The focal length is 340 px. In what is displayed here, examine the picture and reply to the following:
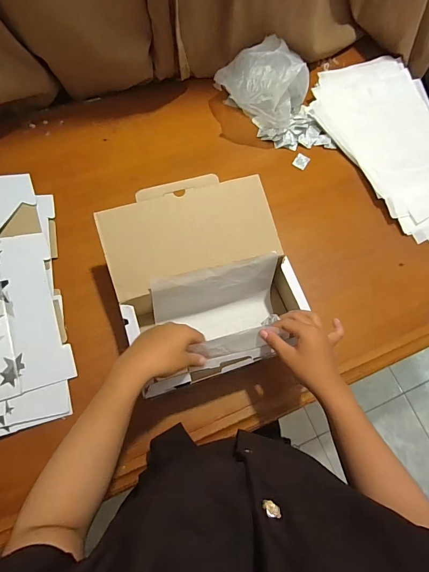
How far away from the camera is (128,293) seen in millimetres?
516

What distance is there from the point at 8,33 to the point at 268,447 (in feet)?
2.412

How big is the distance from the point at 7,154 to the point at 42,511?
0.658 meters

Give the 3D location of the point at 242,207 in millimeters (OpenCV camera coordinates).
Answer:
(46, -129, 556)

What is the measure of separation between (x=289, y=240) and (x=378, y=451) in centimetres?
40.6

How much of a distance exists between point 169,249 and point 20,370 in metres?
0.308

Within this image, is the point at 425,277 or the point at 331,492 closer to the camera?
the point at 331,492

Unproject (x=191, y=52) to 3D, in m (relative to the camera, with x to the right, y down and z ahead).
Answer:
(-0.048, -0.495, 0.718)

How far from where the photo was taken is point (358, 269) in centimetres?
66.8

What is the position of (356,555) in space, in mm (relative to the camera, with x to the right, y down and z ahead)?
(95, 180, 226)

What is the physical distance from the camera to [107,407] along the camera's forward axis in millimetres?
372

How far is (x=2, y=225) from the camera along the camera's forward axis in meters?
0.614

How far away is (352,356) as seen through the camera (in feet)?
2.014

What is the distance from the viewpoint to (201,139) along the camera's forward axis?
756mm

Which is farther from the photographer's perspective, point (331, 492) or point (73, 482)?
point (73, 482)

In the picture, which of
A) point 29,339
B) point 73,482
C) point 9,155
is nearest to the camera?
point 73,482

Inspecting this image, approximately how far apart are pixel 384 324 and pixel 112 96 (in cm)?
77.5

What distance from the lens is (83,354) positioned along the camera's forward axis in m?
0.575

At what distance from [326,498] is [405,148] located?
0.765 meters

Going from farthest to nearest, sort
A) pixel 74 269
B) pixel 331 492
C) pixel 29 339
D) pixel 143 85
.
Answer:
1. pixel 143 85
2. pixel 74 269
3. pixel 29 339
4. pixel 331 492

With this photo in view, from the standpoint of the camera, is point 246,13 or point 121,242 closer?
point 121,242

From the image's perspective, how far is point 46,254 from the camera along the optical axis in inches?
24.38

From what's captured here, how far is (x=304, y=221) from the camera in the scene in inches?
27.15
